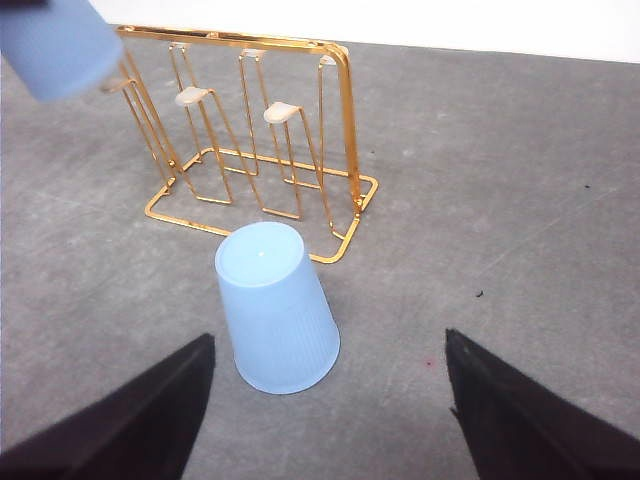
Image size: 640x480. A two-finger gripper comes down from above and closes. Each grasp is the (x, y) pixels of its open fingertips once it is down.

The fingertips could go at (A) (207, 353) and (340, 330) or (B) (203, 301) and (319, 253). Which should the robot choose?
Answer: B

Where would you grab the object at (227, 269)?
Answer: [[208, 315], [331, 274]]

